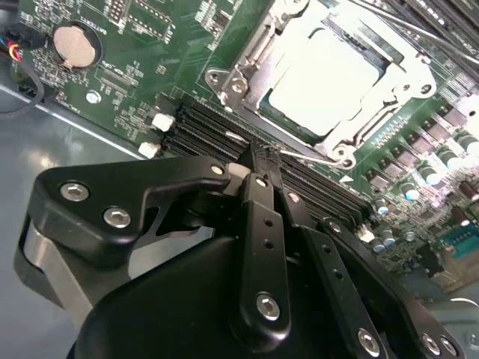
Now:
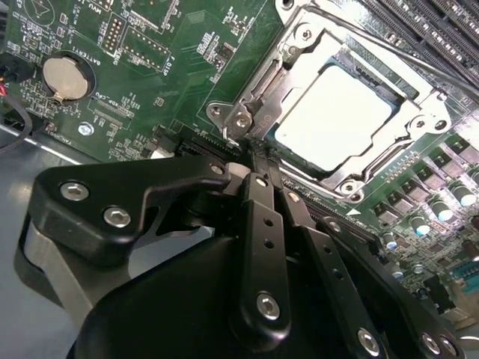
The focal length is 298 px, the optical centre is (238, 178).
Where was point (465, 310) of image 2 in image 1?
[454, 274]
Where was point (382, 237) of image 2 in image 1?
[374, 204]
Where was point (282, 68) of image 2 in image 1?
[274, 34]
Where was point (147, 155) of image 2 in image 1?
[151, 123]
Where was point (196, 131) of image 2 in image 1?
[195, 98]
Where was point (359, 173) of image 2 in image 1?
[351, 139]
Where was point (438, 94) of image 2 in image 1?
[423, 58]
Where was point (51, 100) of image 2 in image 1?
[61, 68]
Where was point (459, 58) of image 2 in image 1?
[441, 22]
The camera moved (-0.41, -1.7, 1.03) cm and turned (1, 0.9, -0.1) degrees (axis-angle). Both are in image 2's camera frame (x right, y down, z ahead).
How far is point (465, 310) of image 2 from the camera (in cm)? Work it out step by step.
Same point in image 1: (454, 274)
Lens distortion: small
With the camera's turn undone = (454, 274) rotated by (-1, -0.9, 0.1) degrees = (448, 279)
Shift in y = 279 − 310 = -31 px
Pixels from centre = 279 − 178 = 101 px
Depth = (focal length × move down − pixels from centre × move ahead) / shift = (298 × (-1.7) − 101 × 1.03) / (-31) = (-506.6 − 104.03) / (-31) = -610.63 / (-31) = 19.7 cm
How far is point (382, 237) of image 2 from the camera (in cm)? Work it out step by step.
Same point in image 1: (374, 204)
Lens distortion: small
With the camera's turn undone = (374, 204) rotated by (-1, -0.9, 0.1) degrees = (369, 209)
Shift in y = 209 − 237 = -28 px
Pixels from centre = 209 − 178 = 31 px
Depth = (focal length × move down − pixels from centre × move ahead) / shift = (298 × (-1.7) − 31 × 1.03) / (-28) = (-506.6 − 31.93) / (-28) = -538.53 / (-28) = 19.2 cm
